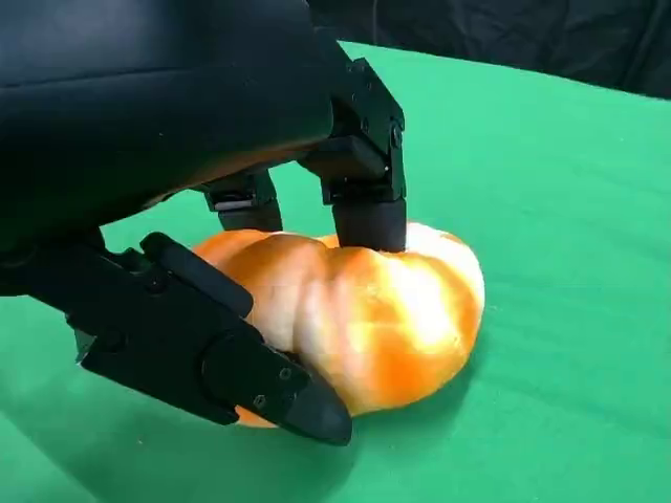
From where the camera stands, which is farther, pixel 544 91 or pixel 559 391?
pixel 544 91

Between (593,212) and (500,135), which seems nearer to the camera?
(593,212)

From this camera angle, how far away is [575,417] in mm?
133

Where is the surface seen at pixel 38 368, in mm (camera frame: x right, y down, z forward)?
(-110, 42, 149)

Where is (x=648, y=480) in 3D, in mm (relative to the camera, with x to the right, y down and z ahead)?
(88, 66, 117)

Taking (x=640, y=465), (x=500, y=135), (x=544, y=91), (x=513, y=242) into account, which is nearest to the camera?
(x=640, y=465)

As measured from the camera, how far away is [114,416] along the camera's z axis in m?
0.13

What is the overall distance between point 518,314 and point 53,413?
17.3 centimetres

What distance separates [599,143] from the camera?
0.997 feet

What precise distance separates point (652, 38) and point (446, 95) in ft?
1.82

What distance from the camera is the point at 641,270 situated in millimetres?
190

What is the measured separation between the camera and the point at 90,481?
0.12m

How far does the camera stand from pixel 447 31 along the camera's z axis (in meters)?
0.84

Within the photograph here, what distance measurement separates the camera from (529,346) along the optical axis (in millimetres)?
156

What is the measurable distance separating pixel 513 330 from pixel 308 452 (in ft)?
0.30

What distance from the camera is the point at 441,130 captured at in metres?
0.33

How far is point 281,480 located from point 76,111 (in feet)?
0.35

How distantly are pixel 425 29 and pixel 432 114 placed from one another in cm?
63.5

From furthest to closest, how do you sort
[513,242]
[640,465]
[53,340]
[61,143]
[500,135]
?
[500,135]
[513,242]
[53,340]
[640,465]
[61,143]

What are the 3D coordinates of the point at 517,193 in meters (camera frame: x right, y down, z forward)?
(0.105, -0.036, 0.246)

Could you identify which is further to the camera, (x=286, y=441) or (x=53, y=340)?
(x=53, y=340)

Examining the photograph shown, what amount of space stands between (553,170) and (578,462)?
0.20 metres

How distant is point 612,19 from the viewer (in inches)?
27.34
